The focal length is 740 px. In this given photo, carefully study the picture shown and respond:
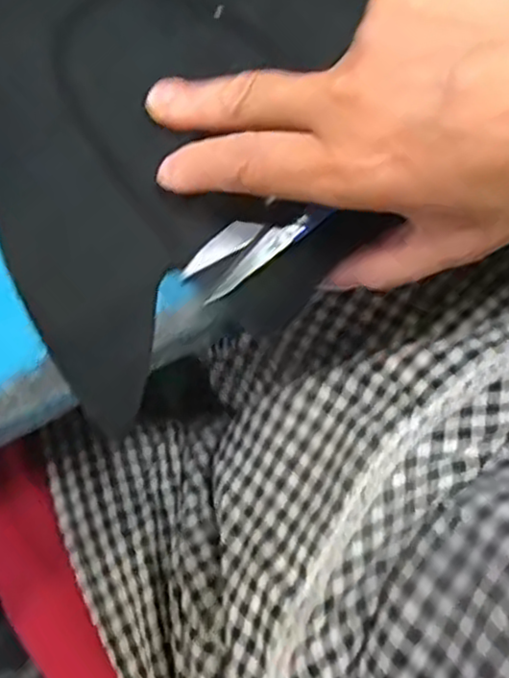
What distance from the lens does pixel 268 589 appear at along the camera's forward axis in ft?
1.14

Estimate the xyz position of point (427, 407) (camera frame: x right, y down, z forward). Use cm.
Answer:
(7.4, 2.7, 33.4)

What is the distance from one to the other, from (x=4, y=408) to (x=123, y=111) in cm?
11.8

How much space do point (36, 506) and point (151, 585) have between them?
8.3 cm

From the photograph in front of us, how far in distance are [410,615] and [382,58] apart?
194mm

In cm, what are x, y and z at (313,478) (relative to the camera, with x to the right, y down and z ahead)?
(2.6, 6.1, 36.0)

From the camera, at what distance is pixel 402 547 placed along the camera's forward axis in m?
0.30

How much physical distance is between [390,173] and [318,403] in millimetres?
180

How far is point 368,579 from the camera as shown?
0.996 feet

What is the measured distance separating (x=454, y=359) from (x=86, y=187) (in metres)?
0.18

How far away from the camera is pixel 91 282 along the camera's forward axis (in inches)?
10.75

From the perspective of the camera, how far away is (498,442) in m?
0.30

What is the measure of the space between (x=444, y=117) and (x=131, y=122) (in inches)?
4.81

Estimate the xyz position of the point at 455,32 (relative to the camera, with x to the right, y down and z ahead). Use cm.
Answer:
(5.7, -8.7, 20.3)

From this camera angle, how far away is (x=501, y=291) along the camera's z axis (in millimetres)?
389

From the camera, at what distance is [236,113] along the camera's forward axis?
23.9 centimetres

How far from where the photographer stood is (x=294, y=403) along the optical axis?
37.9 cm

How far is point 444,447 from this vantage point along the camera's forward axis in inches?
12.51
